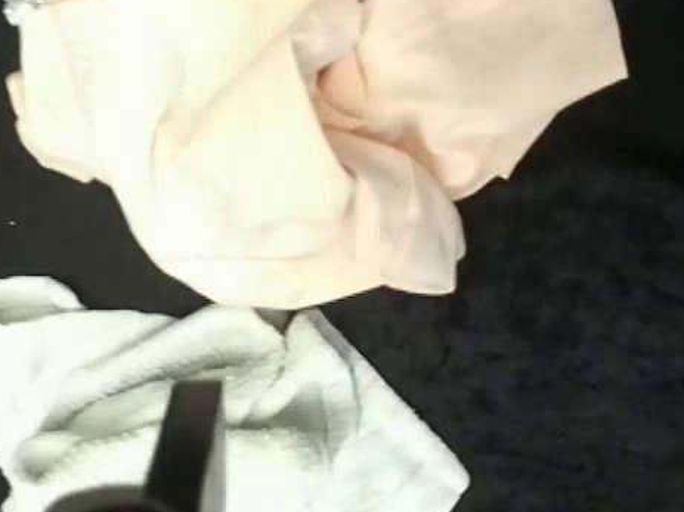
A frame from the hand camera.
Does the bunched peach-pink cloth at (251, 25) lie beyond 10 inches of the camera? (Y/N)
Y
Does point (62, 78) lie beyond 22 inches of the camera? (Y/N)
N
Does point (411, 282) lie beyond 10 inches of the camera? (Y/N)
Y
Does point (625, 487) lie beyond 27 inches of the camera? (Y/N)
N
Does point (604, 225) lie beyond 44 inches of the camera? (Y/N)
N
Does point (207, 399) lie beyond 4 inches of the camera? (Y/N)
Y
